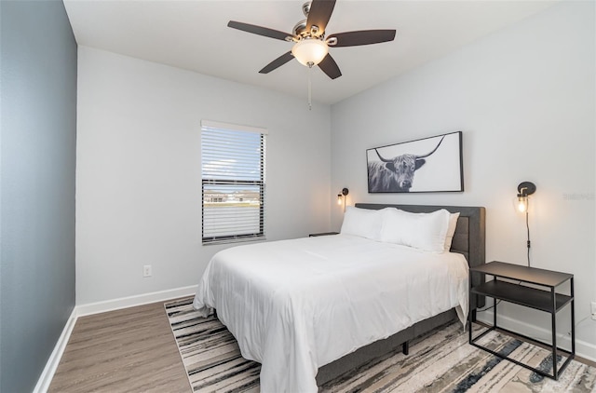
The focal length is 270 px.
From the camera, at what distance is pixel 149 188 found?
3107 millimetres

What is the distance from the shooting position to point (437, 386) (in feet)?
5.65

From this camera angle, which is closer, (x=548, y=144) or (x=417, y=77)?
(x=548, y=144)

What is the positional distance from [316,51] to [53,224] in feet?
7.37

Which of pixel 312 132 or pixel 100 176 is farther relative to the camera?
pixel 312 132

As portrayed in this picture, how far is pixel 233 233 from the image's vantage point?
3.68 meters

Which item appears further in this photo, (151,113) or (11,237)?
(151,113)

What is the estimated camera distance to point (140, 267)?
3057 millimetres

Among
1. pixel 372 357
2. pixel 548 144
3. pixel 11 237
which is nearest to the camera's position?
pixel 11 237

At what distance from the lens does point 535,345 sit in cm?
220

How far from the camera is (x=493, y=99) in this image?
2.56m

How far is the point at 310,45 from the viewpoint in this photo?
1859mm

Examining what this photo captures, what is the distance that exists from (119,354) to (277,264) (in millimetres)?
1402

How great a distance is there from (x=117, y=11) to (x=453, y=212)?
3580 mm

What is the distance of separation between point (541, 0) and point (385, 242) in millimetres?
2383

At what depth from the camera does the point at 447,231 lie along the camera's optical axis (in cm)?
255

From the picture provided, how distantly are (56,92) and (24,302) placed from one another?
1497 mm

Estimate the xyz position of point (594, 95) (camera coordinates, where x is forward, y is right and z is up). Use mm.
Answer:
(2006, 2196, 748)

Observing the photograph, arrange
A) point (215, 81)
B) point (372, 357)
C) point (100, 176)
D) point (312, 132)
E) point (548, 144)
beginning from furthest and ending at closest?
point (312, 132)
point (215, 81)
point (100, 176)
point (548, 144)
point (372, 357)

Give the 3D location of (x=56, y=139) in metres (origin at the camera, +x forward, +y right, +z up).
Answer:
(2.02, -1.80, 0.43)

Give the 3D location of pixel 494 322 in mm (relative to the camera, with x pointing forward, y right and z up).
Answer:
(2525, 1827, -1176)

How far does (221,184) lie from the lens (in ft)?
11.7

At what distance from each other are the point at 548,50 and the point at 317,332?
286 cm
